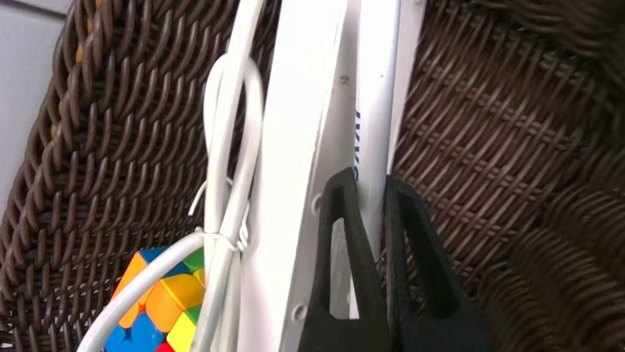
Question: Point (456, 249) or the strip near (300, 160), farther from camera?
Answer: Point (456, 249)

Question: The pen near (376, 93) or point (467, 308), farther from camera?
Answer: The pen near (376, 93)

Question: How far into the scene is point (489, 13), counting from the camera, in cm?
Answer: 17.2cm

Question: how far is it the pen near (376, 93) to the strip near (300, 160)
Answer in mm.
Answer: 48mm

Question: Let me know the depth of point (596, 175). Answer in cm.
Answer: 14.8cm

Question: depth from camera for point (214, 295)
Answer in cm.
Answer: 15.5cm

